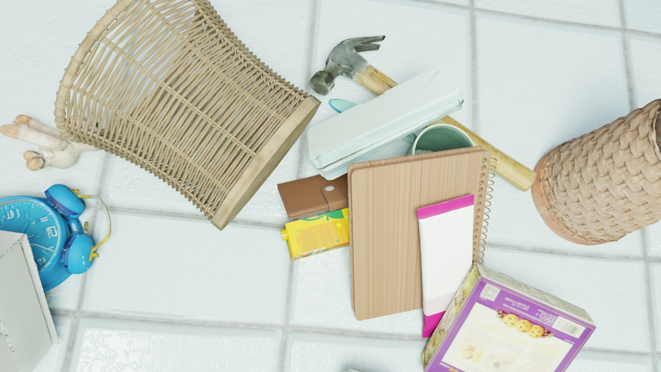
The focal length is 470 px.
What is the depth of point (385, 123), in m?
0.55
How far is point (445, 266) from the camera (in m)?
0.56
